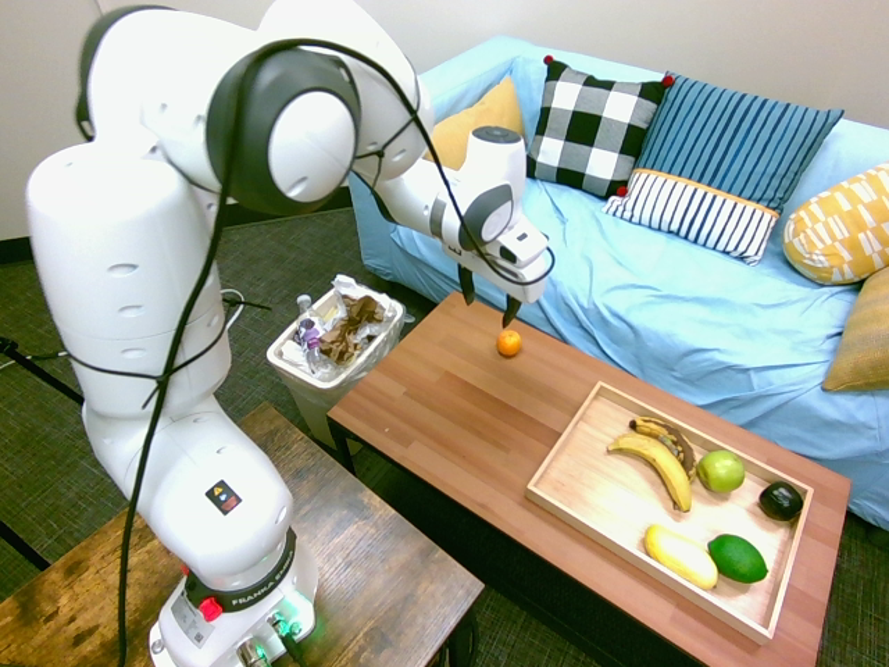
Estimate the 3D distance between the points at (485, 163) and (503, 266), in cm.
19.4
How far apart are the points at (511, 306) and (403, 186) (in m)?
0.289
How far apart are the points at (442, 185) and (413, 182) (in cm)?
4.2
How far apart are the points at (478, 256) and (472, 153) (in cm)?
20.5
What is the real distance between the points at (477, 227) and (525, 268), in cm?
14.6
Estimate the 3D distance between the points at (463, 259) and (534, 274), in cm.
14.6
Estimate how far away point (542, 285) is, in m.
0.869
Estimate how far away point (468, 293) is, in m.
1.002
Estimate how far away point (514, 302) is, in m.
0.922
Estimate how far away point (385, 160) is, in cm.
50.8
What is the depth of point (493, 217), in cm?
72.7
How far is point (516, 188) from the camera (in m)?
0.773
